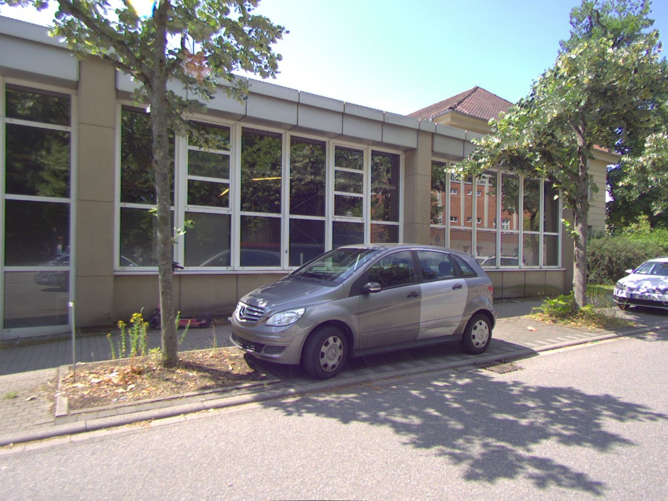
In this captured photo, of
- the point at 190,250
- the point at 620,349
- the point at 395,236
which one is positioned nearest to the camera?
the point at 620,349

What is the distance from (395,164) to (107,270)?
759 centimetres

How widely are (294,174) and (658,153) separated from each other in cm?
1238

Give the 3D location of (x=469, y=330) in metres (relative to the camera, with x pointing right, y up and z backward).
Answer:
(2.08, -1.19, -6.38)

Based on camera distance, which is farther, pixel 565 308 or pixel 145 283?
pixel 565 308

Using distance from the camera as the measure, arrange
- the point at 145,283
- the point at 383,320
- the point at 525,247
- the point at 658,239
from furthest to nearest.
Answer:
the point at 658,239
the point at 525,247
the point at 145,283
the point at 383,320

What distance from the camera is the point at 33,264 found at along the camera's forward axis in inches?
269

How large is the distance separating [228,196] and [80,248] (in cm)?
296

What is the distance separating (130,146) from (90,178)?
208 inches

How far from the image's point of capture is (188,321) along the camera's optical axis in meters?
7.60

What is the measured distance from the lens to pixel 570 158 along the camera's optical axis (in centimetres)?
1016

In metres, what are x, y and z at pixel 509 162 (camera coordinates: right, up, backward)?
(3.69, 1.78, -8.78)

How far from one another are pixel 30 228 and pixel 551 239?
1605 cm

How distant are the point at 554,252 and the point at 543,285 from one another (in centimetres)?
152

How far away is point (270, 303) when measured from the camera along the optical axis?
16.0 feet

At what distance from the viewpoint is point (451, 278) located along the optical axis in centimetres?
620

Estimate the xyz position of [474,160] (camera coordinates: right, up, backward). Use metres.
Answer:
(3.21, 2.00, -9.60)

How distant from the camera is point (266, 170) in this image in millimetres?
11516

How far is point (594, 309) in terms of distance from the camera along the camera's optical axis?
31.5 ft

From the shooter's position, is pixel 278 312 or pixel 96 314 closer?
pixel 278 312

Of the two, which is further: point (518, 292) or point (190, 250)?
point (518, 292)

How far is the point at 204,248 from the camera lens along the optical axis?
28.1ft

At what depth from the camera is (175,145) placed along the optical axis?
8.08 metres
